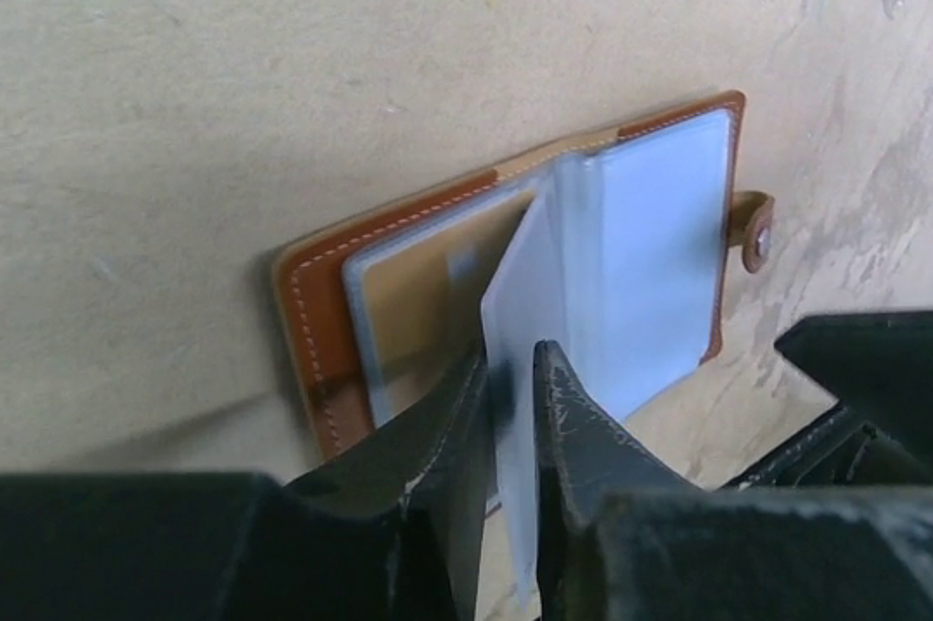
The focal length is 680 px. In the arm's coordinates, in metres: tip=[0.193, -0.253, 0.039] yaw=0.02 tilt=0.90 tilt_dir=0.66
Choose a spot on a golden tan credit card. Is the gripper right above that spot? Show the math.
Golden tan credit card: pixel (430, 275)
Spot straight below the gripper: (454, 325)
Offset right in the picture ≈ -0.007 m
Offset up in the picture ≈ 0.014 m
Picture right, in the arm's axes = (cos(yaw), sin(yaw)) = (cos(0.02), sin(0.02)) = (1.000, 0.020)
Picture up, in the arm's axes = (-sin(yaw), cos(yaw)) = (-0.020, 1.000)
Move = offset right * picture right + offset up * picture up = -0.007 * (1.000, 0.020) + 0.014 * (-0.020, 1.000) = (-0.007, 0.014) m
New position = tip + move = (0.193, -0.253) + (-0.007, 0.014) = (0.186, -0.239) m
Length of the move = sqrt((-0.007)^2 + 0.014^2) = 0.016 m
Lined up (within 0.02 m)? 0.016 < 0.02, so yes
